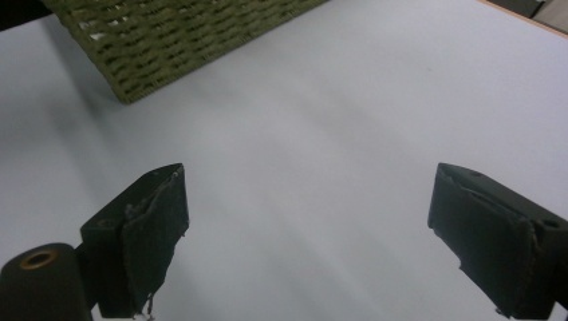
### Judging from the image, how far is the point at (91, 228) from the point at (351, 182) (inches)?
7.0

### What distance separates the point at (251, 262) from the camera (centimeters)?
18.9

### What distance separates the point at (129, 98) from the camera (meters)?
0.260

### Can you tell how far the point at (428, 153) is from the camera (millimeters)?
222

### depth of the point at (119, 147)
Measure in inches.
9.5

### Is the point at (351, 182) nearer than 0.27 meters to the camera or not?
yes

